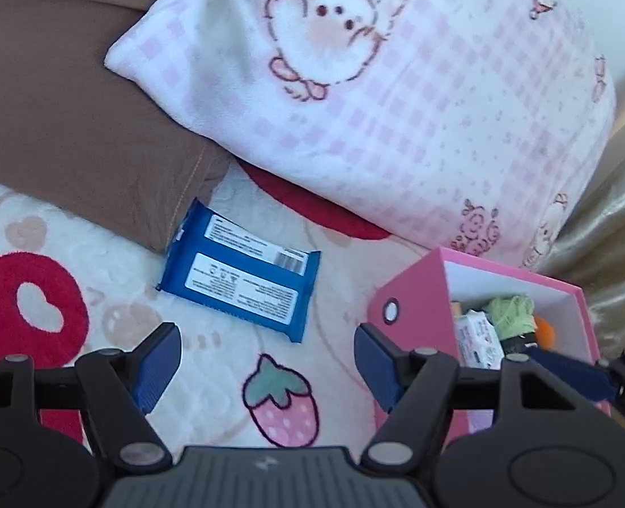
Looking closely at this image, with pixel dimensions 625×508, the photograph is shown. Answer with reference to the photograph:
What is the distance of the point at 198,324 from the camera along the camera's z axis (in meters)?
0.32

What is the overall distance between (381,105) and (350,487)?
32.7 cm

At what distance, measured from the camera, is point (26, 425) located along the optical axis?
0.06 meters

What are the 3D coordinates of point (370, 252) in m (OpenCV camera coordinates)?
(0.061, -0.002, 0.447)

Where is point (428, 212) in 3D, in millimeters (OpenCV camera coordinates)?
(127, -44, 452)

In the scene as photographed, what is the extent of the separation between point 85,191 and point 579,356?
565mm

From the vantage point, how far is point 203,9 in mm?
264

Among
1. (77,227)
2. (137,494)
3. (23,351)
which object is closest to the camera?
(137,494)

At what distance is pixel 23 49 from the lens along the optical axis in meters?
0.22

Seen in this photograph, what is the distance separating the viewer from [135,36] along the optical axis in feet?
0.80

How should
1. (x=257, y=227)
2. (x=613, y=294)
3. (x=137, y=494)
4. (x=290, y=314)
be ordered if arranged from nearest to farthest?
(x=137, y=494), (x=290, y=314), (x=257, y=227), (x=613, y=294)

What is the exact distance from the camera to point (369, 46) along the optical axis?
295 mm

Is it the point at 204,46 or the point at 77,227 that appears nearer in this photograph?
the point at 204,46

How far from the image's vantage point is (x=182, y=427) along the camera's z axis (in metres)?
0.28

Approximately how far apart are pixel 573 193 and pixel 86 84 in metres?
0.65

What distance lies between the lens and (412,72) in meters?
0.34

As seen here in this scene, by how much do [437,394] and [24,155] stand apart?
1.031 feet

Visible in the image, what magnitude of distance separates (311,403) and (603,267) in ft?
2.30

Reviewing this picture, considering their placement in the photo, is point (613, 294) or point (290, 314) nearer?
point (290, 314)

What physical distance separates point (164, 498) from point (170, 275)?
0.28 metres

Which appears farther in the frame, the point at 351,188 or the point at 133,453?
the point at 351,188

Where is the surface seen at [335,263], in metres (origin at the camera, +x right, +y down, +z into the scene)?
(0.022, 0.010, 0.415)

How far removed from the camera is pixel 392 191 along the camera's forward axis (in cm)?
41.1
